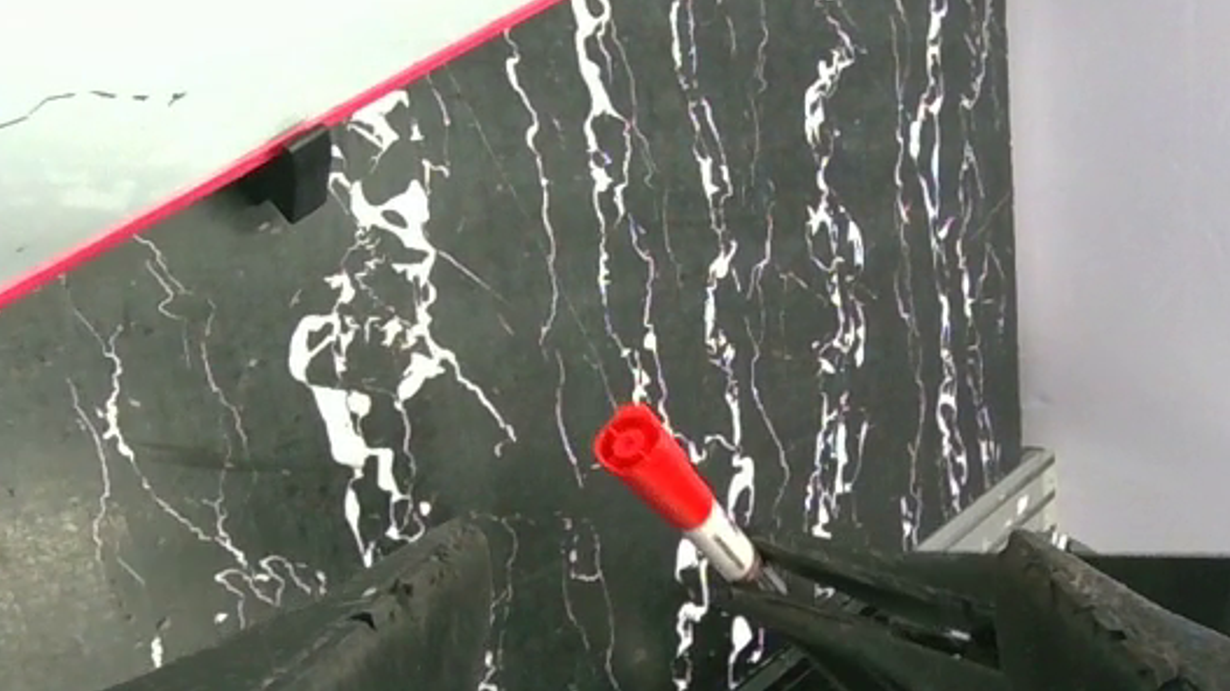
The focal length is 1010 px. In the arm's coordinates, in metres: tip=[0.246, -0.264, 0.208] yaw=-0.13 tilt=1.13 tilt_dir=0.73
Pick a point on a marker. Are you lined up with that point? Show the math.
Marker: at (638, 449)
Where the gripper would land if it went straight down: (142, 444)
Error right in the image ≈ 0.012 m
Error up in the image ≈ 0.012 m
Image right, in the arm's axes = (cos(yaw), sin(yaw)) = (cos(-0.13), sin(-0.13)) = (0.992, -0.130)
Image up, in the arm's axes = (-sin(yaw), cos(yaw)) = (0.130, 0.992)
Move = error right × image right + error up × image up = 0.012 × (0.992, -0.130) + 0.012 × (0.130, 0.992) = (0.013, 0.010) m
Goal = tip + move = (0.246, -0.264) + (0.013, 0.010) = (0.259, -0.254) m
Length of the move = √(0.013² + 0.010²) = 0.016 m
Lined up (within 0.02 m)? 0.016 < 0.02, so yes
